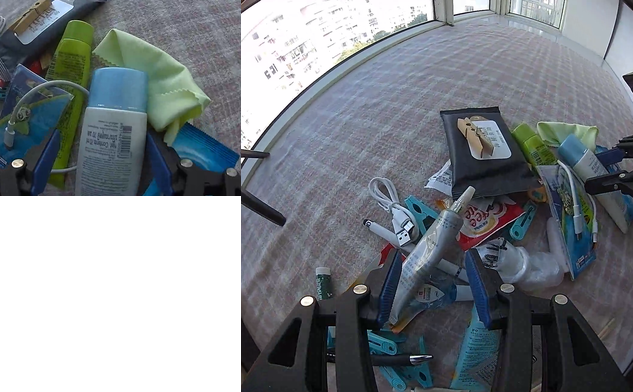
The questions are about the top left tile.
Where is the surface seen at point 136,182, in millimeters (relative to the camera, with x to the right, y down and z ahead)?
(13, 59, 105)

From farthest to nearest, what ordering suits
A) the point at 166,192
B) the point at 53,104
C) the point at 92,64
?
the point at 92,64 → the point at 53,104 → the point at 166,192

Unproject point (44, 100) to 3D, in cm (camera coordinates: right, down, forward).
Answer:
(-6.2, 0.3, 12.7)

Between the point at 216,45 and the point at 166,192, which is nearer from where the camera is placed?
the point at 166,192

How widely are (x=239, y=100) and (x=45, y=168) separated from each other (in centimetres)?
15.6

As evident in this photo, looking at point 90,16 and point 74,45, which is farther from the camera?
point 90,16

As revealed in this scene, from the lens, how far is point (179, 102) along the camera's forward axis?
103 mm

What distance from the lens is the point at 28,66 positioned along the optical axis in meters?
0.139

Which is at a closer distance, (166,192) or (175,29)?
(166,192)

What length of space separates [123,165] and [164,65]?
77 millimetres

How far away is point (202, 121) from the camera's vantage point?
0.124 m

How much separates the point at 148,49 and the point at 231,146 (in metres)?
0.108

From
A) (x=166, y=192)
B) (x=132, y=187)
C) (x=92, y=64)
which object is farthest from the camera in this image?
(x=92, y=64)

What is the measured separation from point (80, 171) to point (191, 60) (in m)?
0.127

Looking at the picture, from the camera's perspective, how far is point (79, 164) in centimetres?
11.1

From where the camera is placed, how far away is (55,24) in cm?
14.8

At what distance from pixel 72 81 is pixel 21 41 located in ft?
0.246

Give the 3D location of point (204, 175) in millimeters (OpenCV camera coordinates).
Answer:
(43, 39, 70)

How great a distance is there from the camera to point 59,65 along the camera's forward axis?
13.8 centimetres

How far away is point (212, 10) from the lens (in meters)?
0.143

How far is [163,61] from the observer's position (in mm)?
122

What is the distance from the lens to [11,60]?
0.456 ft

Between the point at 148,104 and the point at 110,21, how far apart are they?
0.322 ft
